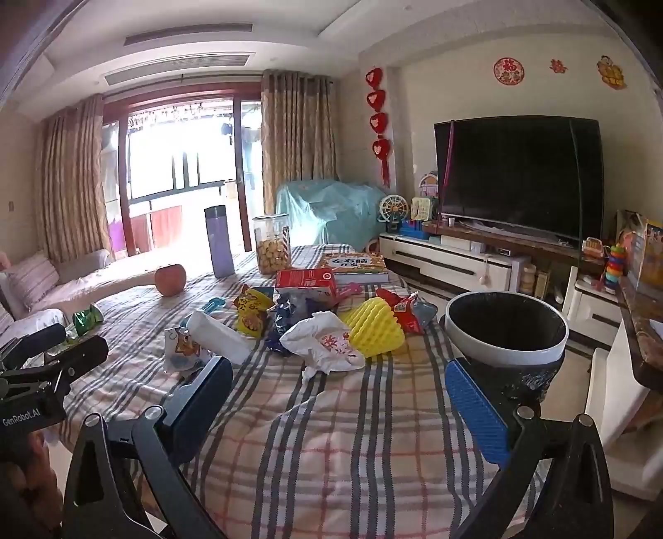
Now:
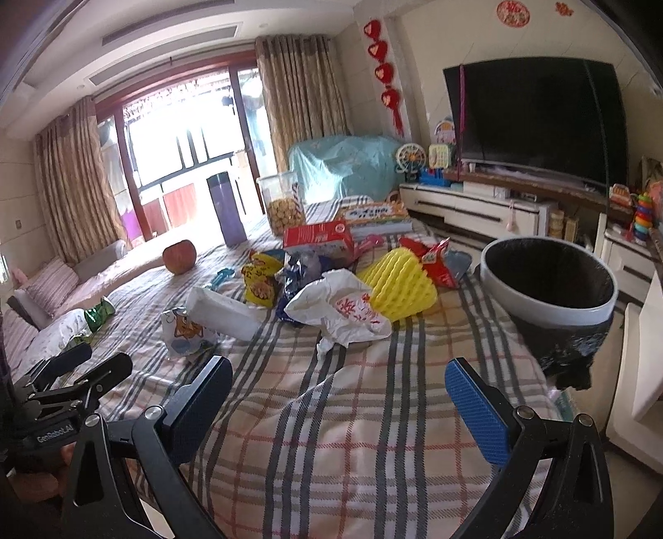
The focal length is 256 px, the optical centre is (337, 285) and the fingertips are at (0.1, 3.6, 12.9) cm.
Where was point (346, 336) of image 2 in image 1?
[328, 365]
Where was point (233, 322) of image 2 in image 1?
[228, 347]
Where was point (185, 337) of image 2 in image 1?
[184, 354]
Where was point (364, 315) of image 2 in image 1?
[344, 350]
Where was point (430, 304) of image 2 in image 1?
[398, 345]
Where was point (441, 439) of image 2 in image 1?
[404, 448]
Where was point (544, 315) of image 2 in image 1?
[496, 356]
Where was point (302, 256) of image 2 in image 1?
[292, 296]
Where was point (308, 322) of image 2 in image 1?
[297, 352]
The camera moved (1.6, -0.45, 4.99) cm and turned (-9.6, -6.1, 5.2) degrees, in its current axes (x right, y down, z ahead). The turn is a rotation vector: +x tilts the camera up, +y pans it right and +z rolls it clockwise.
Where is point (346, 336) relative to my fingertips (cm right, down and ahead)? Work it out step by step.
Match in image 1: (328, 365)
Lens distortion: too large to triangulate
Depth by eye: about 20.4 cm
Right of the camera: about 0.8 cm
Down from the camera: about 4.2 cm
From the fingertips = (right, down, depth) - fingertips = (0.8, 4.2, 20.4) - (0.1, 3.6, 12.9) = (0.7, 0.6, 7.5) cm
Between the fingers? no
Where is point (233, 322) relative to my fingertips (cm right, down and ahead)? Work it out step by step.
Match in image 1: (228, 347)
Lens distortion: too large to triangulate
Depth by eye: about 25.3 cm
Right of the camera: about -10.9 cm
Down from the camera: about 4.0 cm
From the fingertips = (right, down, depth) - fingertips = (-10.9, 4.0, 25.3) - (0.1, 3.6, 12.9) = (-11.0, 0.4, 12.4) cm
Between the fingers? no
